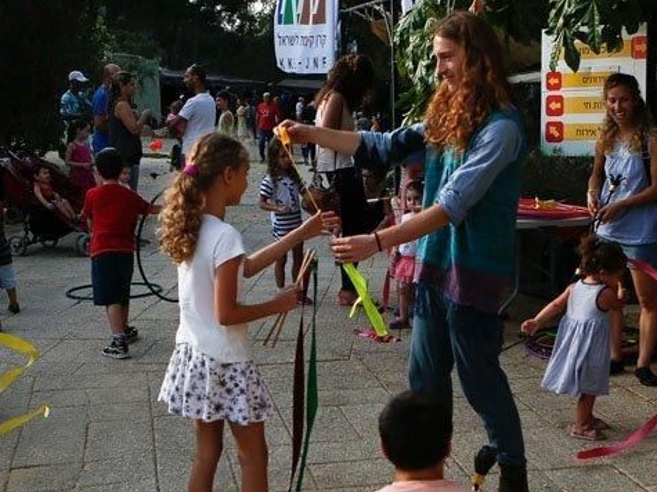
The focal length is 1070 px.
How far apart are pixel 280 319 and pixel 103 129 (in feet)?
30.0

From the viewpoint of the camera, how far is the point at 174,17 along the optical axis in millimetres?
58123

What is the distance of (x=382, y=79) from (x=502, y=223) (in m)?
25.4

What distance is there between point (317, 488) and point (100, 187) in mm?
3559

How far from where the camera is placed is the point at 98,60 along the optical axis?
19.7 metres

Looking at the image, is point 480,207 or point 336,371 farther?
point 336,371

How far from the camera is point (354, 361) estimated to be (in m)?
6.93

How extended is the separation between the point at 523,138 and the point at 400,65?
389 centimetres

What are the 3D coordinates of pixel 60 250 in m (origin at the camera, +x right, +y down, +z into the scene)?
(-3.05, 0.07, 12.38)

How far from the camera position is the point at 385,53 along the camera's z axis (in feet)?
91.7

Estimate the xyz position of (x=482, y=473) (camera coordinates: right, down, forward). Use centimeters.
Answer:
(59, 87, 403)

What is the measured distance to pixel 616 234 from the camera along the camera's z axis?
6.14 m

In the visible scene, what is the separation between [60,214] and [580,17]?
294 inches

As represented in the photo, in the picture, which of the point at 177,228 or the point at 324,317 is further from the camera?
the point at 324,317

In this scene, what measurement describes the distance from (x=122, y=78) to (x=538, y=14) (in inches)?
306

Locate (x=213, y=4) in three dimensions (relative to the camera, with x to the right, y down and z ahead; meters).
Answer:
(-6.12, -12.91, 59.03)

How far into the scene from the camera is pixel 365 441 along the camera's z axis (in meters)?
5.27

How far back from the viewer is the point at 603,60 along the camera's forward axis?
7919mm

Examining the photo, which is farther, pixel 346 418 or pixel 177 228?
pixel 346 418

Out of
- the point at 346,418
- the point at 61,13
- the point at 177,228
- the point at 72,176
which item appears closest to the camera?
the point at 177,228

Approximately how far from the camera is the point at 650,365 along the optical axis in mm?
6366

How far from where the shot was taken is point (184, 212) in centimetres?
356

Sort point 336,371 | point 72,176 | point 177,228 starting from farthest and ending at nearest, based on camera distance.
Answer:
point 72,176, point 336,371, point 177,228
